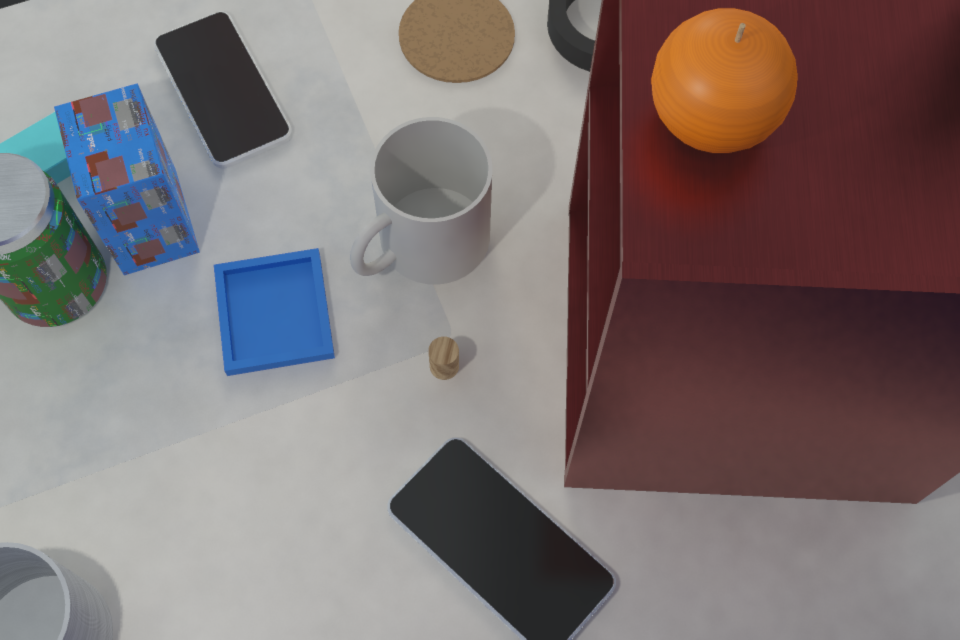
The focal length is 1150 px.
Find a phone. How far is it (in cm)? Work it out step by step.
Position in the image: (501, 544)
Opposite edges: (416, 471), (585, 622)
Size in pixels = √((585 − 416)² + (622 − 471)²) = 227 px
Real size ≈ 15.9 cm
Distance from the camera = focal length × real size / size in pixels = 1150 × 15.9 / 227 = 80.6 cm
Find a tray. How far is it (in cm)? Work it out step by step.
Position in the image: (273, 312)
Opposite edges: (219, 320), (326, 303)
Size in pixels = √((326 − 219)² + (320 − 303)²) = 108 px
Real size ≈ 8.2 cm
Distance from the camera = focal length × real size / size in pixels = 1150 × 8.2 / 108 = 87.3 cm
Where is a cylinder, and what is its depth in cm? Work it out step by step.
Position in the image: (443, 358)
Opposite edges: (443, 336), (443, 379)
Size in pixels = 379 − 336 = 43 px
Real size ≈ 3.3 cm
Distance from the camera = focal length × real size / size in pixels = 1150 × 3.3 / 43 = 88.3 cm
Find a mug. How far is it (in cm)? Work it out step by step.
Position in the image: (429, 186)
Opposite edges: (415, 280), (436, 117)
Size in pixels = √((436 − 415)² + (280 − 117)²) = 164 px
Real size ≈ 12.7 cm
Distance from the camera = focal length × real size / size in pixels = 1150 × 12.7 / 164 = 89.1 cm
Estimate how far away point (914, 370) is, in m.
0.60
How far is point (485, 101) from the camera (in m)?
0.97
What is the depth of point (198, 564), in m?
0.81
